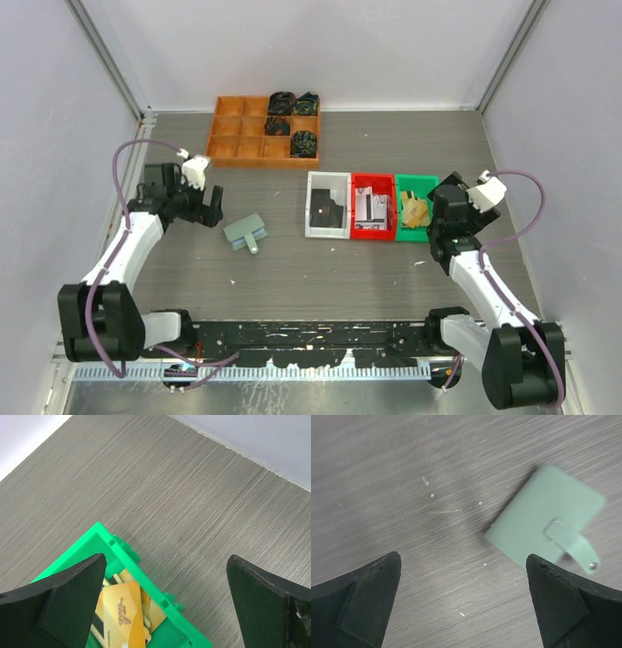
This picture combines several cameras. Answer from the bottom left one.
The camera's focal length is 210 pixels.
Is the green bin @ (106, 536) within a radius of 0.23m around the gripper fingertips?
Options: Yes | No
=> Yes
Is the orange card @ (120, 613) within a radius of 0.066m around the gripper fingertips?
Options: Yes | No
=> No
